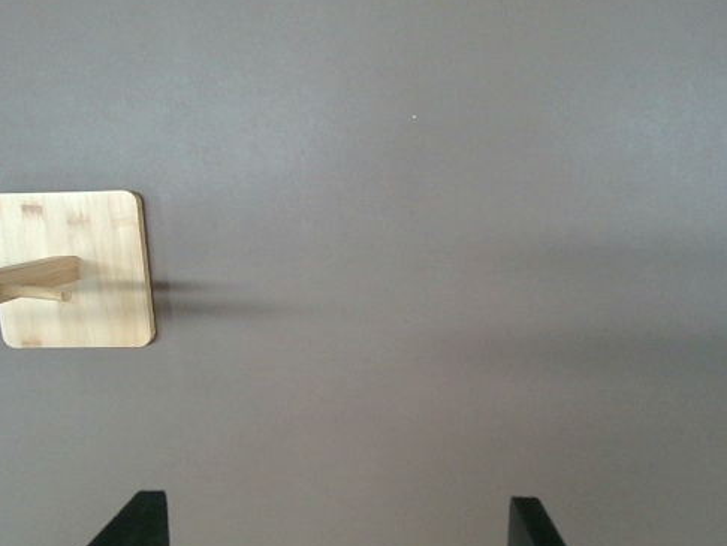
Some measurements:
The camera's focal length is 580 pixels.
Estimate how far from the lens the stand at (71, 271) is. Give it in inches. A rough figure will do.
23 inches
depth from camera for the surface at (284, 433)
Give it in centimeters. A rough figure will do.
62 centimeters
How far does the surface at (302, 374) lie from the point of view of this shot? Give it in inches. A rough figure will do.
24 inches
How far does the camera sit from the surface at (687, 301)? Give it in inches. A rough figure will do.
23 inches
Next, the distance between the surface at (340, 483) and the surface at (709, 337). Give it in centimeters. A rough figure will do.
42 centimeters
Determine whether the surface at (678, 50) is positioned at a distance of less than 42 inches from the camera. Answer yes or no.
yes
